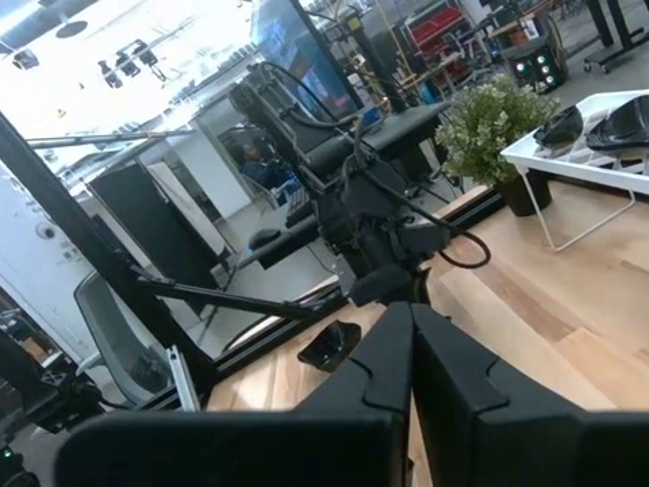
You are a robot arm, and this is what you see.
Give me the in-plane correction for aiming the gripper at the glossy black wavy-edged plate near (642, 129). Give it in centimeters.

20.4 to the right / 2.0 up

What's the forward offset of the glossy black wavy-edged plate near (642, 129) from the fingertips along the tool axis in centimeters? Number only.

25.6

